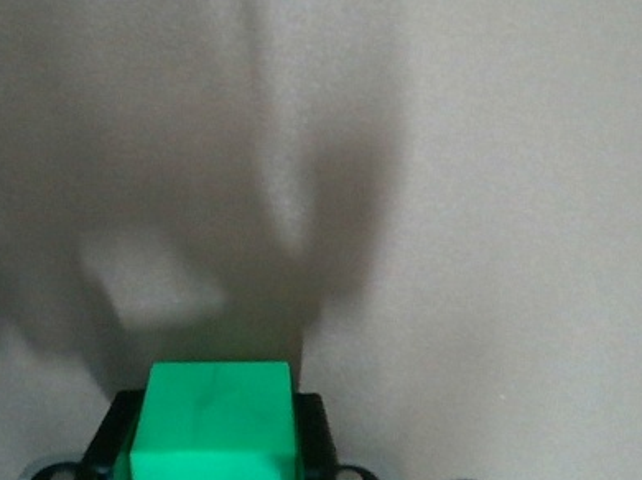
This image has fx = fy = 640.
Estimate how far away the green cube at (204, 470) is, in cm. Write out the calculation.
Physical span ≈ 3.4 cm
Edges: (130, 470), (298, 470)
Apparent span = 298 - 130 = 168 px
Distance = focal length × physical span / apparent span = 640 × 3.4 / 168 = 13.0 cm
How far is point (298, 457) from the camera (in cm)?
13.3
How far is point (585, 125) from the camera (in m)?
0.138
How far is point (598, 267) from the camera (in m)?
0.153
